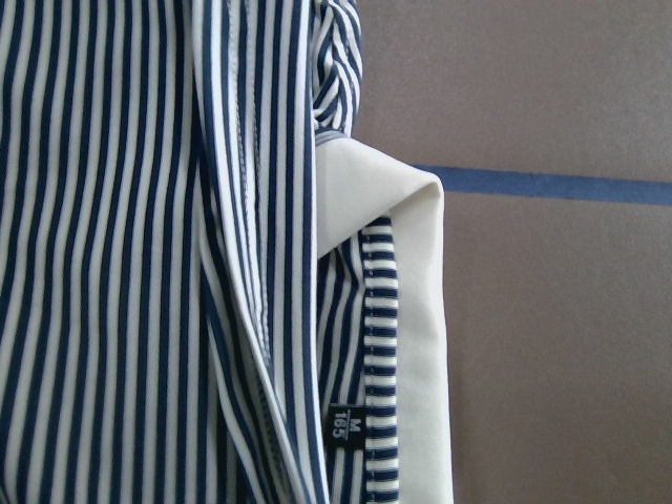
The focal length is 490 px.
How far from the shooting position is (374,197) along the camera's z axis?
164 millimetres

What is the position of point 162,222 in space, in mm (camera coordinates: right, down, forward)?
(-57, -9, 158)

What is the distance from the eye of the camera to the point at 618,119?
208 millimetres

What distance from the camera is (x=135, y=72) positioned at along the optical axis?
0.551 feet

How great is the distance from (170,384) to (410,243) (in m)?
0.091

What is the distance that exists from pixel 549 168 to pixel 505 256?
0.141 ft

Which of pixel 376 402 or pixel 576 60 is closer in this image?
pixel 376 402

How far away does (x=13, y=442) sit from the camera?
142 millimetres

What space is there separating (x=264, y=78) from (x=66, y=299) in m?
0.096

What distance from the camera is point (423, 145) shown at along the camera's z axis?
0.190 m

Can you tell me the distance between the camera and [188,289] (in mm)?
156

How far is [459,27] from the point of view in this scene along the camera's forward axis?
20.2 cm

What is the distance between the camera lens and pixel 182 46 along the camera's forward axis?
169 mm

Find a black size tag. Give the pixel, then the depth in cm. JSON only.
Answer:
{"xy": [344, 422], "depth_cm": 16.2}

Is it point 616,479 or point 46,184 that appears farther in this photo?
point 616,479

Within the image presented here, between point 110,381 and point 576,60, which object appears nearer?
point 110,381

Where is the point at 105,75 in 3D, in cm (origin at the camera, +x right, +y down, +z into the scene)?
(-8.0, -6.0, 16.7)

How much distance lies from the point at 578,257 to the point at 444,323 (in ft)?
0.218
